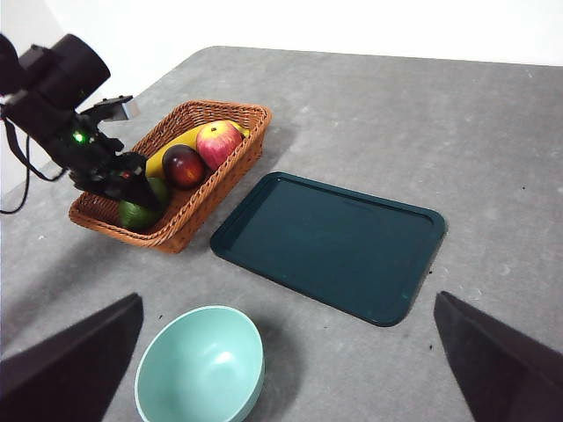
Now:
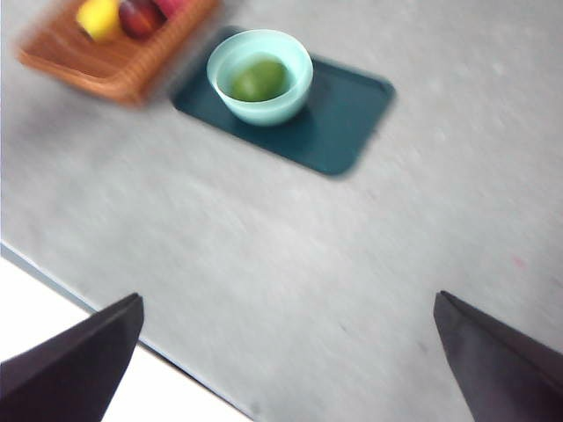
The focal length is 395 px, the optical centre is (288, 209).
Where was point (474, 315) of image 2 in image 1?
on the gripper
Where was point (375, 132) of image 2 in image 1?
[425, 269]
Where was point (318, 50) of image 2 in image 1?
[358, 188]
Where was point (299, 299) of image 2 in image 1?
out of view
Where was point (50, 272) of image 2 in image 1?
out of view
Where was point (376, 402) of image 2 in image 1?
out of view
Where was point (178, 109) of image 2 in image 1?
[218, 256]
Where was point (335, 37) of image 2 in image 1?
[375, 173]
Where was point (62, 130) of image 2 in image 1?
[108, 282]
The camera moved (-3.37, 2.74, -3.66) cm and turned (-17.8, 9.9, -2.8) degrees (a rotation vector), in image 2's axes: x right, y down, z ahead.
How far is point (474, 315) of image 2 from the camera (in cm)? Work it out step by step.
In image 1: it moves with the camera, so can't triangulate
Depth by eye ≈ 10.3 cm
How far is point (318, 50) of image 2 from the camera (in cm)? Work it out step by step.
In image 1: (358, 188)
Lens distortion: small
With the camera's turn undone = (358, 188) rotated by (17.8, -9.9, 2.8) degrees = (295, 62)
Shift in x = 295 − 318 = -23 px
Pixels from centre = 295 − 288 = 7 px
Depth = (focal length × move right − pixels from centre × move ahead) / shift = (395 × (-3.37) − 7 × (-3.66)) / (-23) = (-1331.15 − (-25.62)) / (-23) = -1305.53 / (-23) = 56.8 cm
